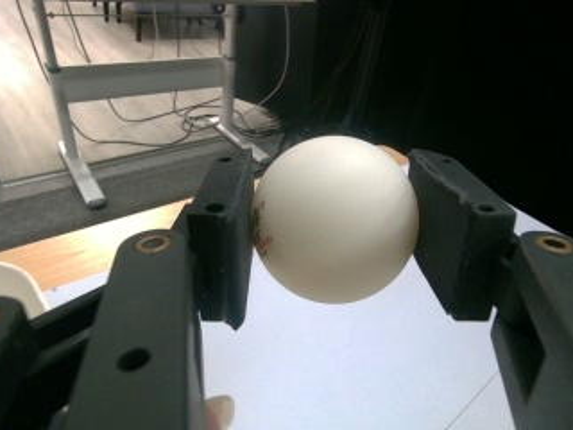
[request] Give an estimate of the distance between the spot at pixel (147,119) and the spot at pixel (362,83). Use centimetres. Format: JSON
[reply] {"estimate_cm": 127.2}
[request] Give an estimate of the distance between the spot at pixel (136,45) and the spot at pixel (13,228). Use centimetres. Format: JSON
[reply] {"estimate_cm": 250.3}
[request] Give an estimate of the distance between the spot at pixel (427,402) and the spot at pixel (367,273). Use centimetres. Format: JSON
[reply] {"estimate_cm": 27.9}
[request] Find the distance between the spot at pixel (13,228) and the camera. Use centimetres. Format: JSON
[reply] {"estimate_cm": 139.4}
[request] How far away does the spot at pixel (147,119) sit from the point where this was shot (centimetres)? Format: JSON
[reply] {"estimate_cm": 223.6}
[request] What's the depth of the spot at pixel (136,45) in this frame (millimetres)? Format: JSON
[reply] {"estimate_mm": 3375}
